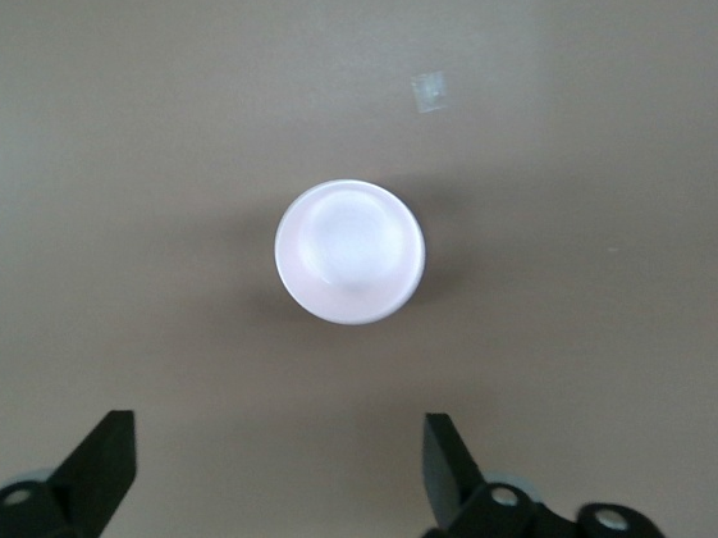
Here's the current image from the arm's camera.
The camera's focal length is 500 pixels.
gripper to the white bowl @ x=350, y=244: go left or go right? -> Easy: right.
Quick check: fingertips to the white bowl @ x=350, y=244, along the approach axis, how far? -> Around 28.3 cm forward.
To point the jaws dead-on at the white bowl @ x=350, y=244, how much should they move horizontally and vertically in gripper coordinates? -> It's 4.3 cm right and 3.1 cm up in the gripper's frame.
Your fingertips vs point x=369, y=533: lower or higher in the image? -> The fingertips are higher in the image.
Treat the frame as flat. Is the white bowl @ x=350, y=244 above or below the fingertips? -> In the frame, the white bowl @ x=350, y=244 is above the fingertips.
